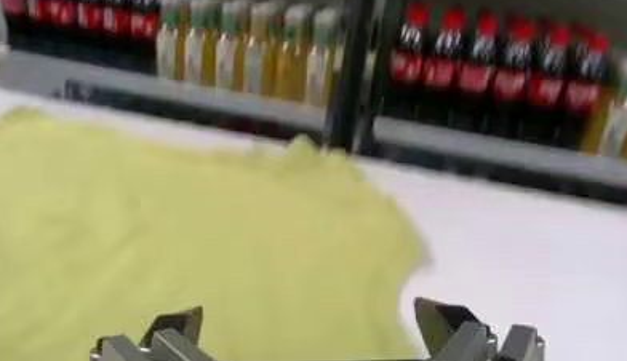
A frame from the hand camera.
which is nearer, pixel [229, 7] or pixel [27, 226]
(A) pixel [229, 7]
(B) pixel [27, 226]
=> B
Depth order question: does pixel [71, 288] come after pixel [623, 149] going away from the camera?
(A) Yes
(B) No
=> B
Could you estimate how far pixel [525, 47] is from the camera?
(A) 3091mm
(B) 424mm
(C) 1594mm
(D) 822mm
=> D
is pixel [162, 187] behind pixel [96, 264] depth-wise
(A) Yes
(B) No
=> A
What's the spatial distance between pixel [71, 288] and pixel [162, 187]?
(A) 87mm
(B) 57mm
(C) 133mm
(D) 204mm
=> C
